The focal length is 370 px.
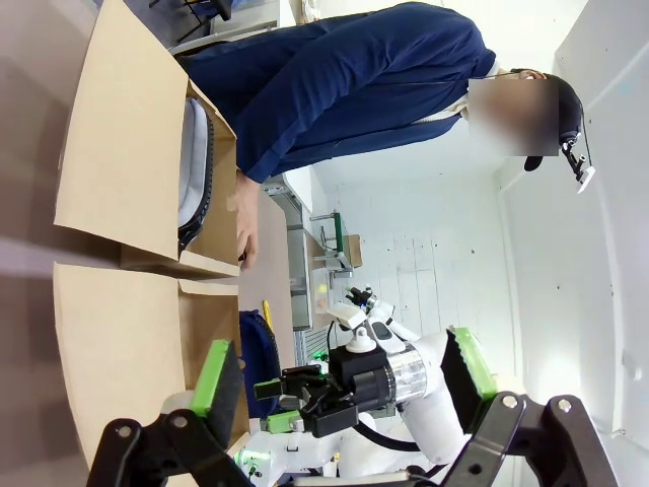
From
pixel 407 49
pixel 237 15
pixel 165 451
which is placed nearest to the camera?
pixel 165 451

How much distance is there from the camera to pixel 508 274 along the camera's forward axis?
134.65 inches

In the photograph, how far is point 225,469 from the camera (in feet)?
0.249

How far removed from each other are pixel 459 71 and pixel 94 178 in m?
0.682

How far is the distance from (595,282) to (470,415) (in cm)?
260.9

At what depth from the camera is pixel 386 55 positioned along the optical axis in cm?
57.6

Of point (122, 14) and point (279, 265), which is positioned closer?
point (122, 14)

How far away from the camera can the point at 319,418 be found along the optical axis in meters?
0.415

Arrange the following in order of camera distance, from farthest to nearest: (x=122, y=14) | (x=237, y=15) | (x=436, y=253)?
(x=436, y=253) > (x=237, y=15) > (x=122, y=14)

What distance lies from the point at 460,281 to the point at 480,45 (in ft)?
10.275

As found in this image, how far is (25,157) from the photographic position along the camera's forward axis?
0.250 metres

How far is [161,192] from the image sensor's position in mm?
349

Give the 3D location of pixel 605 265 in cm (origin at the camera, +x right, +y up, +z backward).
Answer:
(182.5, -10.6, -189.0)

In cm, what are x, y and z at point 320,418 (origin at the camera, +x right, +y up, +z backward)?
(-0.4, -20.6, -41.5)

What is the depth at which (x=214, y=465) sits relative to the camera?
77 millimetres

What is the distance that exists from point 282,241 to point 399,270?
8.574 ft

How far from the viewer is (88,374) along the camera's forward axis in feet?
0.640

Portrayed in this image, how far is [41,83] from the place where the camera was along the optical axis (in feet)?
0.851

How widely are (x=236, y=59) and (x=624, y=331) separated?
241.6 cm

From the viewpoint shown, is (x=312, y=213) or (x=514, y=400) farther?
(x=312, y=213)

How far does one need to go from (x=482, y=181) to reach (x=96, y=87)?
397.3 cm

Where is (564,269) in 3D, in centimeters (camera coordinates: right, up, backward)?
(185.5, -15.8, -242.4)

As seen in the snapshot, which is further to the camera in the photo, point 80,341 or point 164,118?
point 164,118
